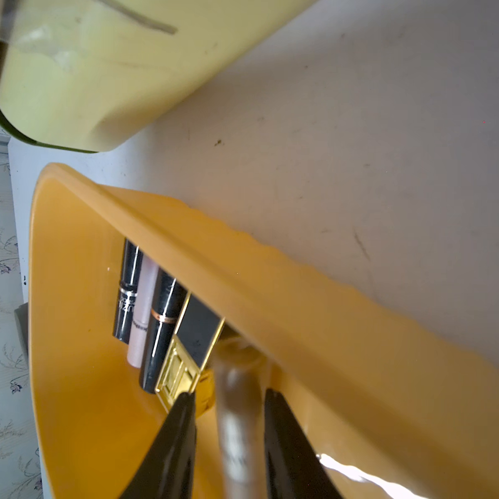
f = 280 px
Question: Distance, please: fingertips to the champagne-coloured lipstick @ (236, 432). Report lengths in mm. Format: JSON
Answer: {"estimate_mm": 21}

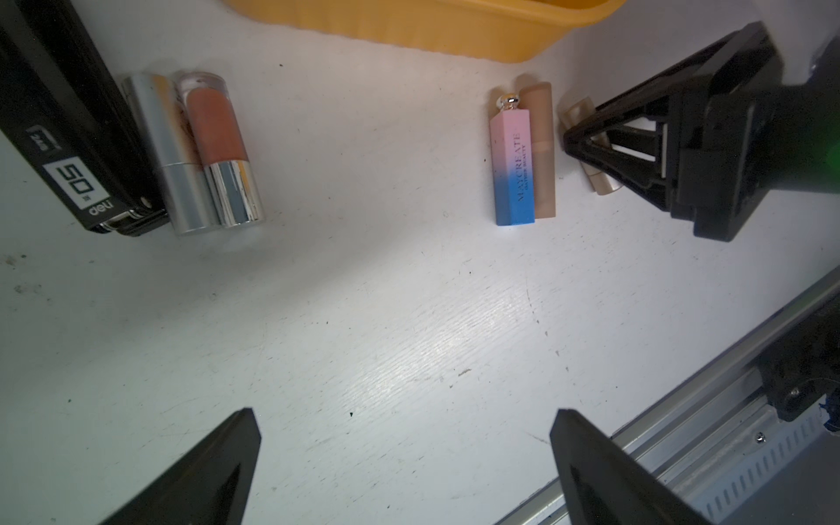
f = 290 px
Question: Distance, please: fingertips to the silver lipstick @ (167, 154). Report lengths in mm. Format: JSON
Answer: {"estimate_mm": 170}

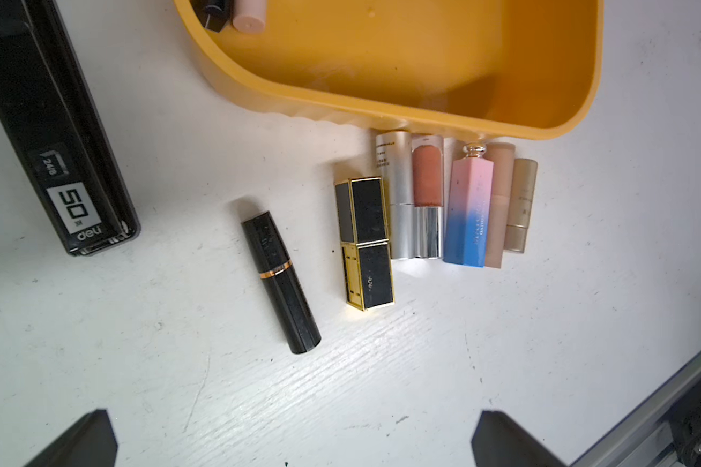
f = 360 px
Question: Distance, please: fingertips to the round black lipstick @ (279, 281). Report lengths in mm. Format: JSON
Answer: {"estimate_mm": 111}

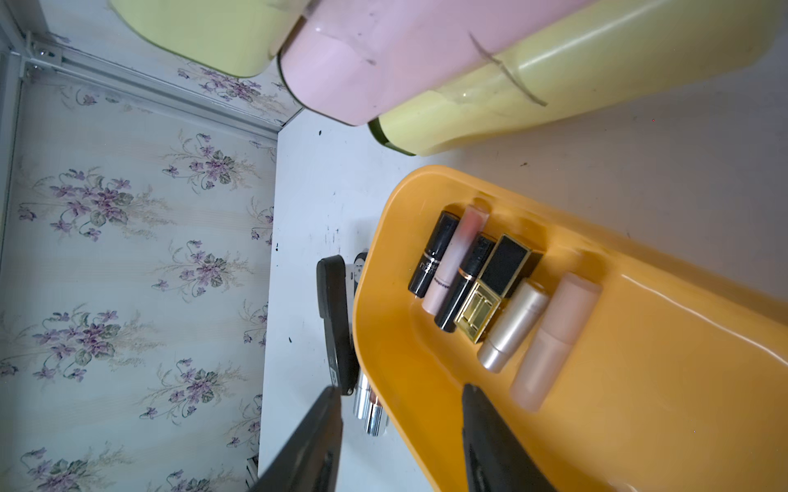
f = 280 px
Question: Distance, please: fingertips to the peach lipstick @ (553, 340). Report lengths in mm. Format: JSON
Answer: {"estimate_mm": 113}

